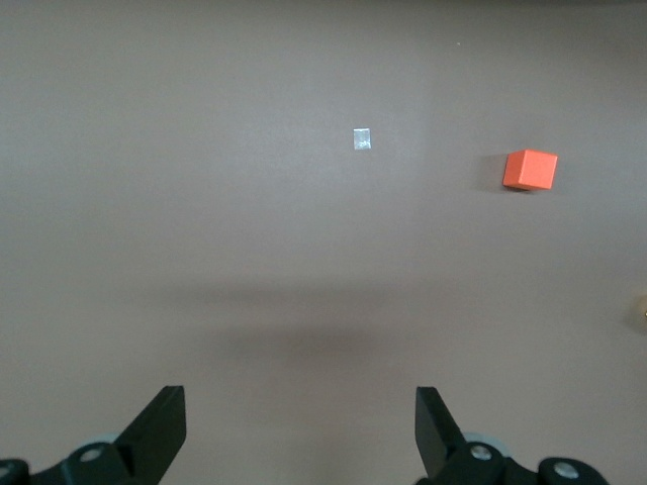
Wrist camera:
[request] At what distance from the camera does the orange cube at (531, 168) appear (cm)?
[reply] 54.6 cm
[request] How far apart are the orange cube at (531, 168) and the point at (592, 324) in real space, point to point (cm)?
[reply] 29.1 cm
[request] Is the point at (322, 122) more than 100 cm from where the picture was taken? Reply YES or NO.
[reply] NO
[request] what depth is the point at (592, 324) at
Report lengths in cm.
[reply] 63.1 cm
